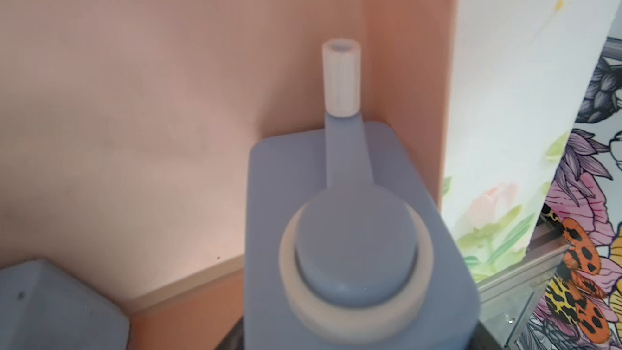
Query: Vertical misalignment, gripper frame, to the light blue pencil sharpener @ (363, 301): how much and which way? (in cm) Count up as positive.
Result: 3.4
